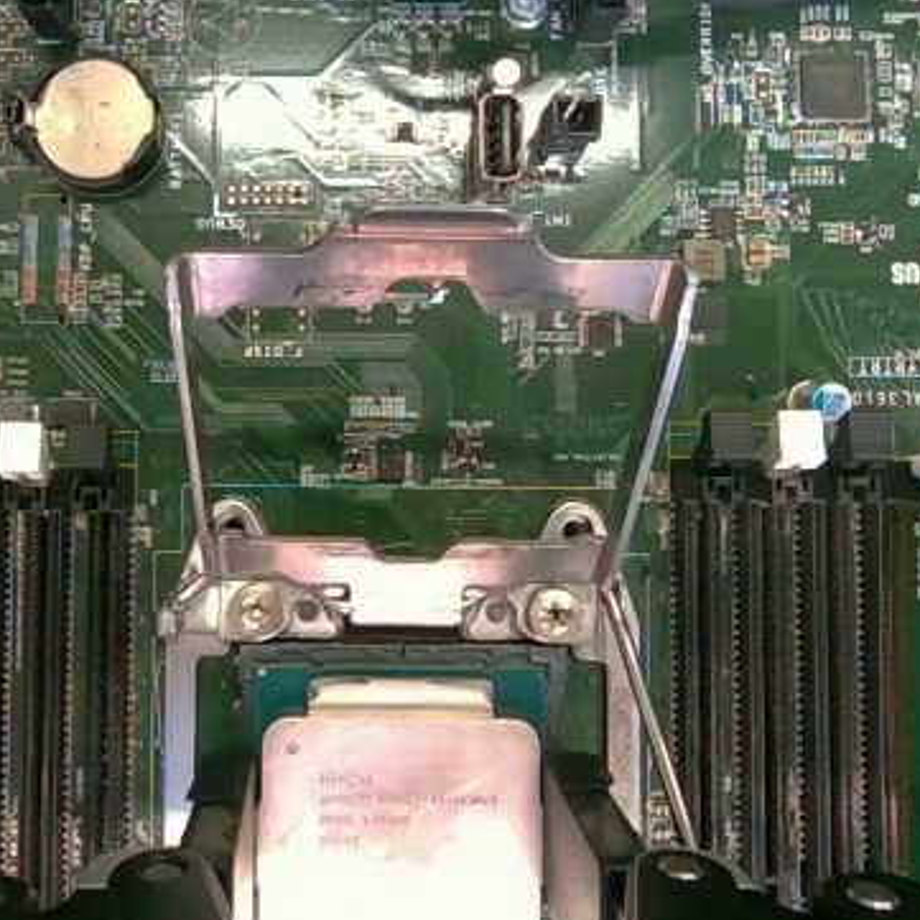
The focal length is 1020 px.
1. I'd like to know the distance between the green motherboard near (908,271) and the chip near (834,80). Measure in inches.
Roughly 1.3 in
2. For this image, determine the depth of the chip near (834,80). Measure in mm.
Roughly 167 mm
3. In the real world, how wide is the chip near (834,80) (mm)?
Roughly 11 mm
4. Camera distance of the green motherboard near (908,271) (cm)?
Roughly 16.5 cm
